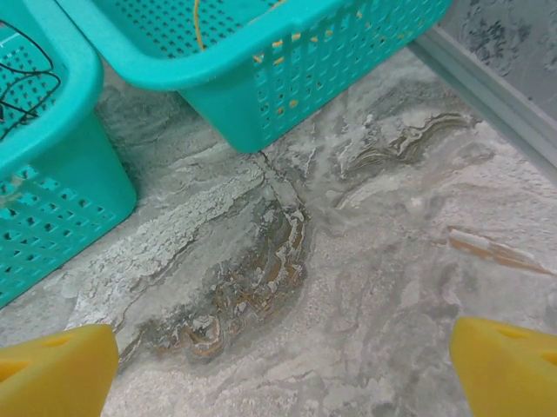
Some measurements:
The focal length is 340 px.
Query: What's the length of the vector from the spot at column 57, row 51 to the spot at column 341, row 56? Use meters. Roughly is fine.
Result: 0.14 meters
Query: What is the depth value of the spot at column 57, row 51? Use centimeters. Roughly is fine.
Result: 14 centimeters
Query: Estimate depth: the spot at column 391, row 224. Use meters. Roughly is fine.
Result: 0.19 meters
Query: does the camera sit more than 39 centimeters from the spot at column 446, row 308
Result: nope
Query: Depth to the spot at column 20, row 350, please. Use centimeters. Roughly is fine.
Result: 8 centimeters
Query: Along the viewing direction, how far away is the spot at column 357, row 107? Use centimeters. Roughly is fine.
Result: 24 centimeters
